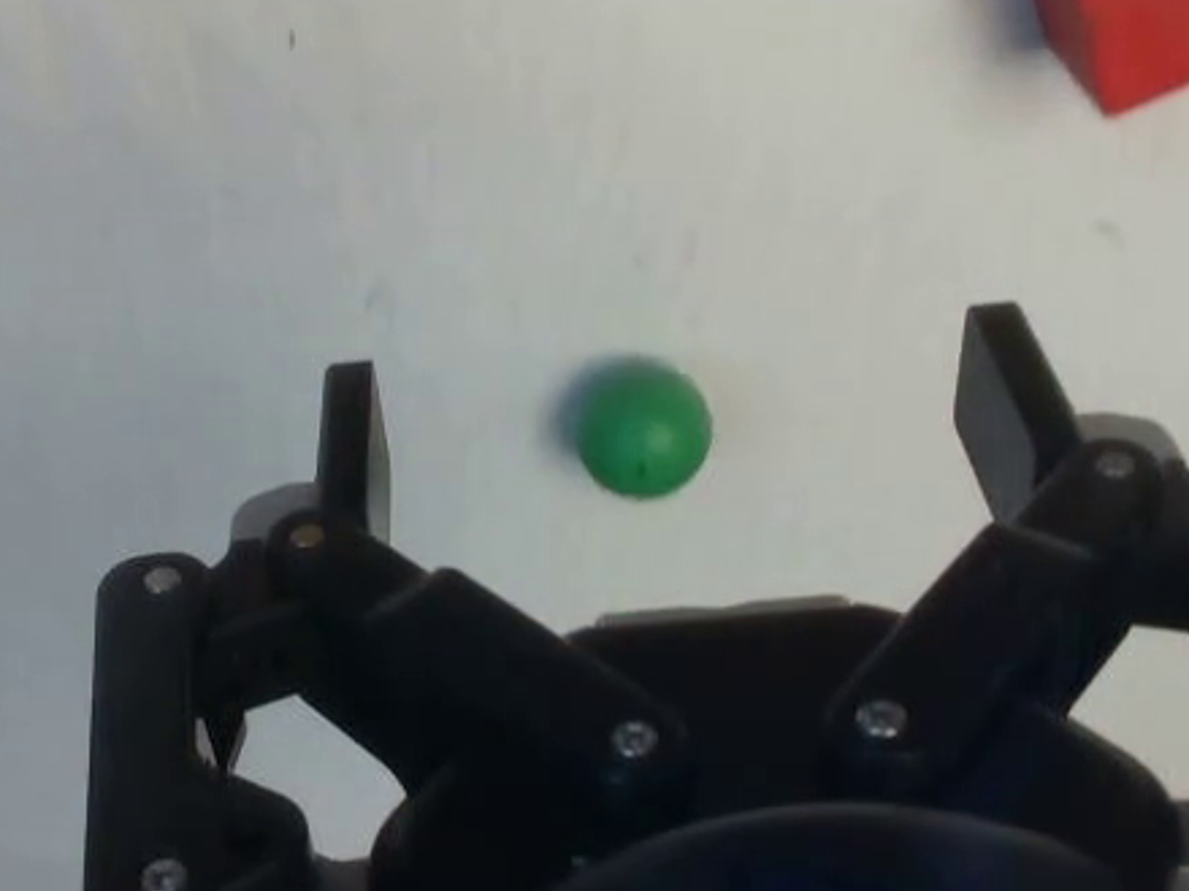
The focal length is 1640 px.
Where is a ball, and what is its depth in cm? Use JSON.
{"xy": [640, 431], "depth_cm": 50.7}
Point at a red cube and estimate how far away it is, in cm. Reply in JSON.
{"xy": [1160, 1], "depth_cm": 41.5}
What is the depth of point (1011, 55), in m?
0.473
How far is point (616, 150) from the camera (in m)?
0.483
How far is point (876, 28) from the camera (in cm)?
46.4
